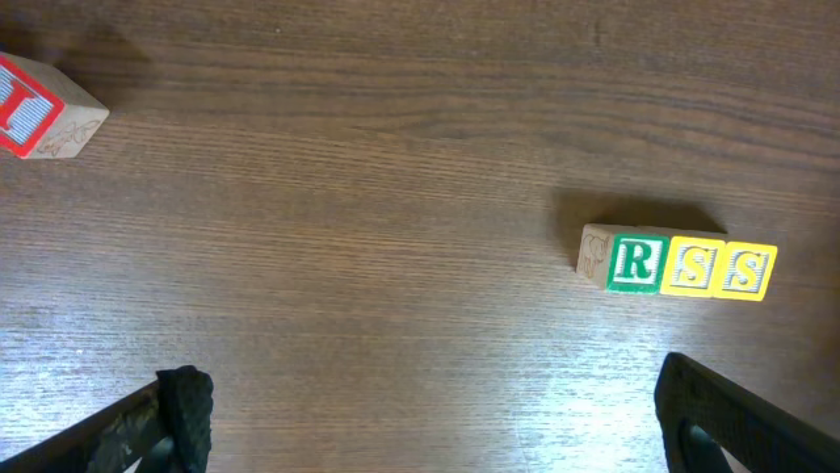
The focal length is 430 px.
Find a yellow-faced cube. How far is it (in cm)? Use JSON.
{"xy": [742, 275], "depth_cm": 21.9}
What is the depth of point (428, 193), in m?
0.222
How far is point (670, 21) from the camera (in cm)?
21.9
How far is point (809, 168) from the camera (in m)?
0.245
